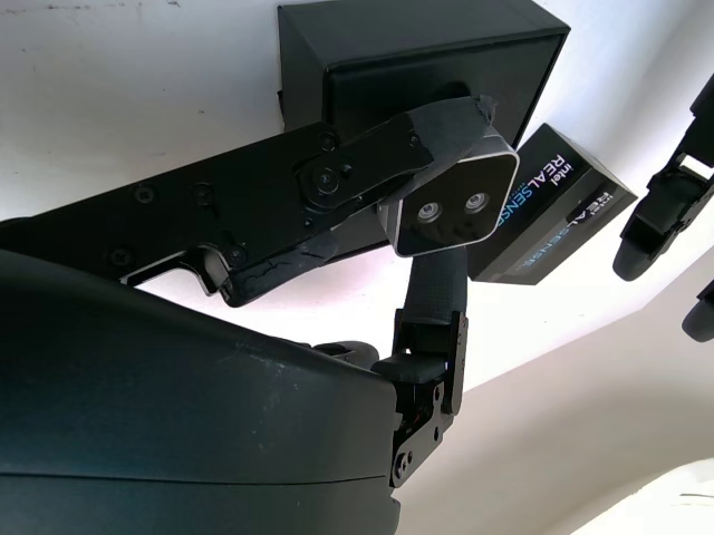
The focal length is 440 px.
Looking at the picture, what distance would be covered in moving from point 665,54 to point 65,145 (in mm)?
291

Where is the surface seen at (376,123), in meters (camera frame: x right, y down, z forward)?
(0.003, -0.044, 0.133)

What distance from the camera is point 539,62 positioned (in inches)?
5.72

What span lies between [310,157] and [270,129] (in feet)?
0.282

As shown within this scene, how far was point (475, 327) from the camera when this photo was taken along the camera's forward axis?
0.482 m

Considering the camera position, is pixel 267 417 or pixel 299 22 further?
pixel 299 22

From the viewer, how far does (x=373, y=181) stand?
3.66 inches

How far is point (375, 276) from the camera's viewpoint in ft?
0.964

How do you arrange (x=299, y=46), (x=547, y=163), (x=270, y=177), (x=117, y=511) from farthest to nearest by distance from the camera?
(x=547, y=163)
(x=299, y=46)
(x=270, y=177)
(x=117, y=511)

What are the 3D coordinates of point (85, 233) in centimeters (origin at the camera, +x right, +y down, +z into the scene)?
(-4.5, -0.6, 7.0)

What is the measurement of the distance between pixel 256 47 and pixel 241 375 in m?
0.117

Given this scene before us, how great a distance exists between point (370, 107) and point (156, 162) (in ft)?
0.267

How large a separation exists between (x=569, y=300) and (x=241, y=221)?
0.560 meters

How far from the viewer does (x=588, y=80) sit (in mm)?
228

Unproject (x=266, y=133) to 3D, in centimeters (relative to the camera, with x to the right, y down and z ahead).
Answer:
(-3.8, -5.2, 16.7)

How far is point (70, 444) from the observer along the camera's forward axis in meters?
0.048

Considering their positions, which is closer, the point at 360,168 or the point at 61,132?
the point at 360,168

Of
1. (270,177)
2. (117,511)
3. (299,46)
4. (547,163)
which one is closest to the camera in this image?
(117,511)

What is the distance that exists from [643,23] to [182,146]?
0.731ft

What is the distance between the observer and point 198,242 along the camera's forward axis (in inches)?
3.07

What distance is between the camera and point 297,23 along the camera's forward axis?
0.125 m

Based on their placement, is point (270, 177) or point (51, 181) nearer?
point (270, 177)

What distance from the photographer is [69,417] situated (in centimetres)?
4.8
